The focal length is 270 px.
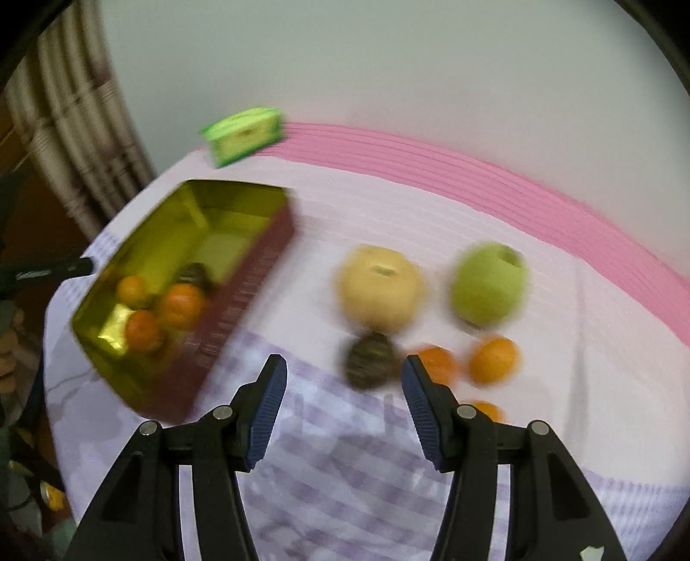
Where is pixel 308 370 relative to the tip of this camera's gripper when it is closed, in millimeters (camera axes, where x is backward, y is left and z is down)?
(-60, 27, 22)

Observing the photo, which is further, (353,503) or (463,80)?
(463,80)

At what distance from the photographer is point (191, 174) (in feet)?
1.250

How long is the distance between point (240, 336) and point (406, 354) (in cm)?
13.4

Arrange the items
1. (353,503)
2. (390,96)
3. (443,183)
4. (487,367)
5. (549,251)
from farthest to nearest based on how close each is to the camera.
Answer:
(390,96) → (443,183) → (549,251) → (487,367) → (353,503)

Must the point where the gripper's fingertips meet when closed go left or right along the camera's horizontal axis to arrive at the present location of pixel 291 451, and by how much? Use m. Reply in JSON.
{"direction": "left", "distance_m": 0.036}

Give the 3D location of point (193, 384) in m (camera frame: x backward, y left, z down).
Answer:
(-0.169, 0.113, 0.070)

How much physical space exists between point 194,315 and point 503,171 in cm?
44.8

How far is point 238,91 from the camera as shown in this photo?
43.5cm

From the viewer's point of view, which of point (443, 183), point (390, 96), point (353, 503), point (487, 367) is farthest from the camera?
point (390, 96)

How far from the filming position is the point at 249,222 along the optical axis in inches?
11.21

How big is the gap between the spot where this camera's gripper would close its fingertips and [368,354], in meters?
0.044

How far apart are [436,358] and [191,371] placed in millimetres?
171

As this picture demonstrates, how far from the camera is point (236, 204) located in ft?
0.940

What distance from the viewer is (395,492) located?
0.136 meters

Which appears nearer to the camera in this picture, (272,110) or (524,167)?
(524,167)

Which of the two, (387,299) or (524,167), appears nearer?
(387,299)

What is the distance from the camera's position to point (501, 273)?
0.161 m

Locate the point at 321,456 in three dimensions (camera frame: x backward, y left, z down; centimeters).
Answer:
(-15.3, 1.4, 11.0)

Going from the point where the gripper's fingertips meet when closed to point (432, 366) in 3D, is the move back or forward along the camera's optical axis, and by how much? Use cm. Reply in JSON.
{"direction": "forward", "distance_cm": 2.7}

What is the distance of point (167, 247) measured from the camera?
0.275m

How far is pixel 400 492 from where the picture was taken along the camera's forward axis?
13.5 centimetres

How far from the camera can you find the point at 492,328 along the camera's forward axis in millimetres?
199

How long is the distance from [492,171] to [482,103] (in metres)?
0.110

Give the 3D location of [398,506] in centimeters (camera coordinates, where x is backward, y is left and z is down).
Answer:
(-13.0, -3.6, 14.1)

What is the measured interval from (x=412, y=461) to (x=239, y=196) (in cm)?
30.2

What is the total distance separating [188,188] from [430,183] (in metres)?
0.315
